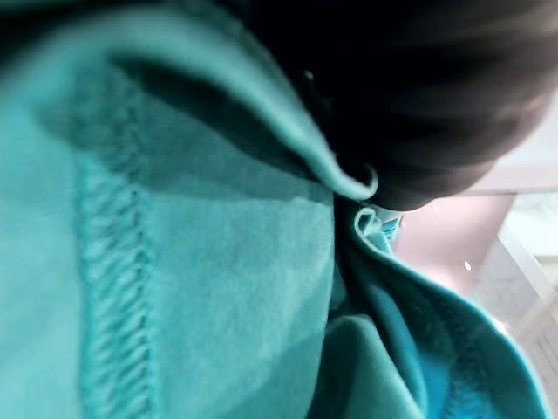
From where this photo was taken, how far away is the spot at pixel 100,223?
61mm.

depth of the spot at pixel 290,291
69mm.

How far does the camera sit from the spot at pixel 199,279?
68mm.

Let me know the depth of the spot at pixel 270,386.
61mm.

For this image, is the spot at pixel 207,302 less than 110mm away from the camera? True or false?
True.

